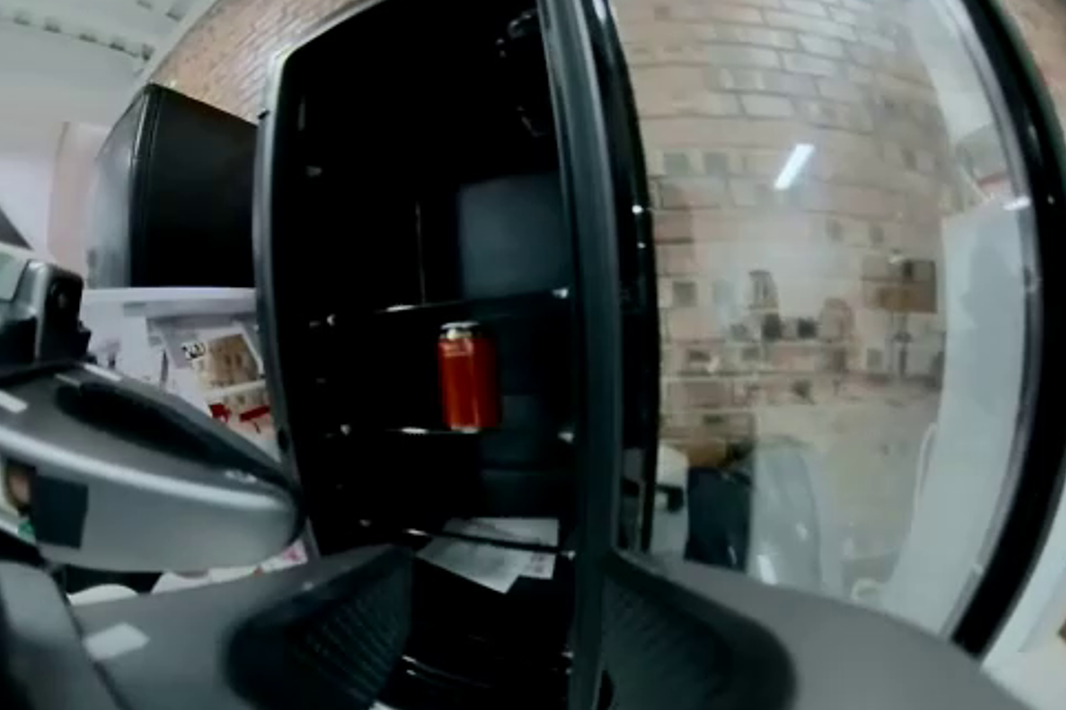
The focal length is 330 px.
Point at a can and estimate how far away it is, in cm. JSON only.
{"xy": [465, 379], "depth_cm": 34.3}
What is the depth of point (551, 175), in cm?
49.0
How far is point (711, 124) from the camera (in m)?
0.443
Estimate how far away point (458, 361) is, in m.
0.340
